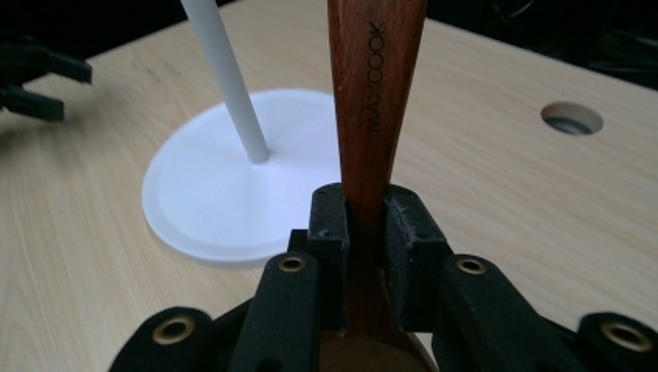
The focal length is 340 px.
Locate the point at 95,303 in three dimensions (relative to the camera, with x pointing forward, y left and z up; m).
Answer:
(0.239, 0.166, -0.084)

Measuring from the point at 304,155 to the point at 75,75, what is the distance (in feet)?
0.99

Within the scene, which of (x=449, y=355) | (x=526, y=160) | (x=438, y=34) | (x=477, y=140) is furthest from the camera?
(x=438, y=34)

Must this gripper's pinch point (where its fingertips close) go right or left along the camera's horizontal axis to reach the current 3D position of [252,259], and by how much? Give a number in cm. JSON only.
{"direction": "left", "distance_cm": 6.2}

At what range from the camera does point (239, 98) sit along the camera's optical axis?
0.806 feet

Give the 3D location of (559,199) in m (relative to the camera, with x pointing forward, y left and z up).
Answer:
(0.248, -0.171, -0.010)

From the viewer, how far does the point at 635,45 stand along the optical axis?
144.3 cm

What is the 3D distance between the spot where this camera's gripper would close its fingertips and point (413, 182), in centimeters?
17.5

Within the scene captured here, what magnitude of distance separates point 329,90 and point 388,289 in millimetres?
318

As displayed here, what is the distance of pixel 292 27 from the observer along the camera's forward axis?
1.615 ft

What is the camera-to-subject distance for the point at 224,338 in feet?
0.20

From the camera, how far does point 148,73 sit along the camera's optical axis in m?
0.46

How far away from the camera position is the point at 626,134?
282 millimetres

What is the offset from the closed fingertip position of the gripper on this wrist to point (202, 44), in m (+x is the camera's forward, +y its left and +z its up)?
(0.103, 0.090, 0.097)

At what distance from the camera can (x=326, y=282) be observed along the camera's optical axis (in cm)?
7.3

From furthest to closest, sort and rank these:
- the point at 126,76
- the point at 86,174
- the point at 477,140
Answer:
the point at 126,76 → the point at 86,174 → the point at 477,140

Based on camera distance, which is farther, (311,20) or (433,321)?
(311,20)

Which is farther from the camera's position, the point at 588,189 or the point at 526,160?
the point at 526,160

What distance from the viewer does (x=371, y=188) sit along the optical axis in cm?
8.7

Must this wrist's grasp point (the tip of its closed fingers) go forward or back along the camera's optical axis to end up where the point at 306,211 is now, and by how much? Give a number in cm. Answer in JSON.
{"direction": "forward", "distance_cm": 14.2}

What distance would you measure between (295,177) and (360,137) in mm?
202

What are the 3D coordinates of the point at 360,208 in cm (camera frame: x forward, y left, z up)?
(8.9, -0.9, -0.6)

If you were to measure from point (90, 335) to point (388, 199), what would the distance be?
240 millimetres

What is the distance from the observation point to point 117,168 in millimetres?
335

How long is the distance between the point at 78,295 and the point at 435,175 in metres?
0.29

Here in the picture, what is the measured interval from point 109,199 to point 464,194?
310mm
